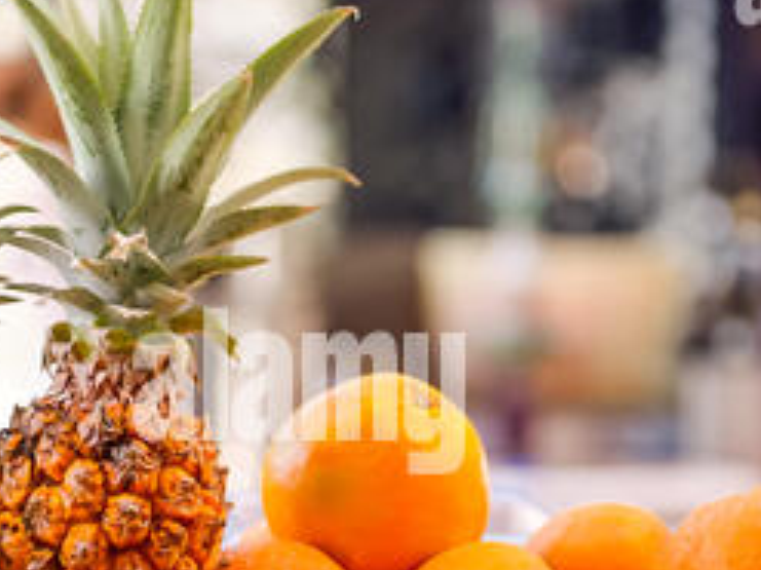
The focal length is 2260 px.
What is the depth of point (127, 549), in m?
0.815
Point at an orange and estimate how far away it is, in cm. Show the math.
Position in the image: (377, 479)
Endpoints: (263, 479), (485, 479)
Apparent size = 485 - 263 = 222 px
Actual size ≈ 8.8 cm
Distance = focal length × actual size / apparent size = 2260 × 8.8 / 222 = 89.6 cm
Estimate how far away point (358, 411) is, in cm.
89.9
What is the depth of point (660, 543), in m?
0.913
